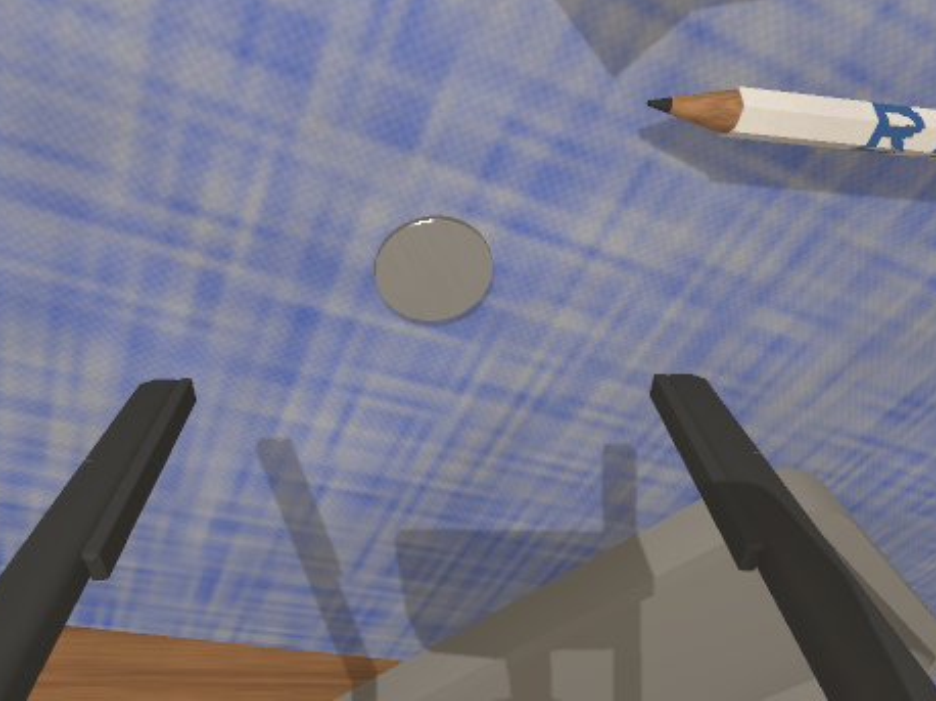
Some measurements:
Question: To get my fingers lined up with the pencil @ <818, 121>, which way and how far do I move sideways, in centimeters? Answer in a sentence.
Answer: The lateral offset of the pencil @ <818, 121> from the gripper fingertips is 6.7 centimeters to the right.

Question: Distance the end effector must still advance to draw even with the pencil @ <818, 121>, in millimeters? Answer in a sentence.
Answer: In the gripper's forward direction, the gap from the tips to the pencil @ <818, 121> measures 23 millimeters.

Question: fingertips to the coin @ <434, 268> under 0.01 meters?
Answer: no

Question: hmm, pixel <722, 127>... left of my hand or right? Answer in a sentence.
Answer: The lateral correction needed for pixel <722, 127> is to the right.

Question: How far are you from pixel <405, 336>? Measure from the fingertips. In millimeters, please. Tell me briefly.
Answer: Straight-line range from the fingertips to pixel <405, 336>: 32 millimeters.

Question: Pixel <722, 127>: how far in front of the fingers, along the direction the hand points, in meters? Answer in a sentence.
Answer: Looking down the gripper's axis, the fingertips are behind pixel <722, 127> by 0.023 meters.

